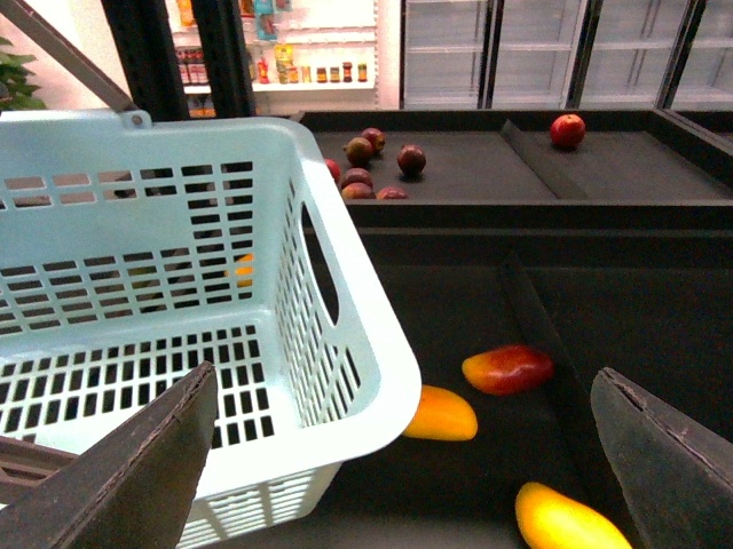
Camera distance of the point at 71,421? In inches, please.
about 14.4 in
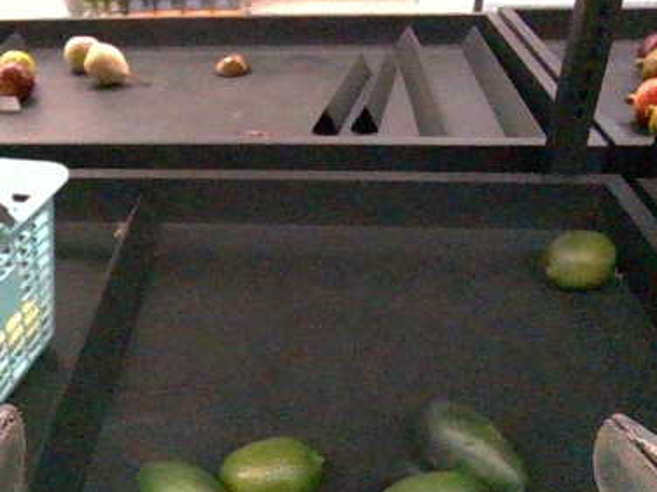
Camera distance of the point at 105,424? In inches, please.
about 24.5 in
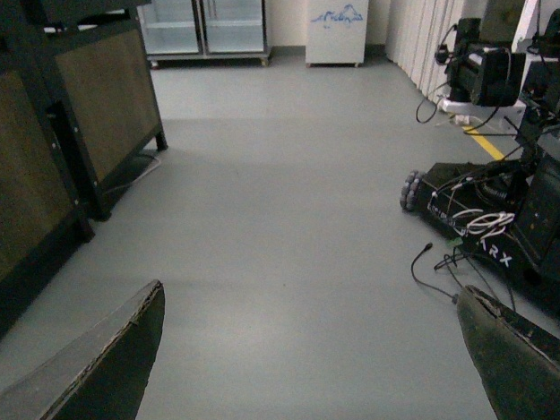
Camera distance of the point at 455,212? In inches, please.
about 42.0 in
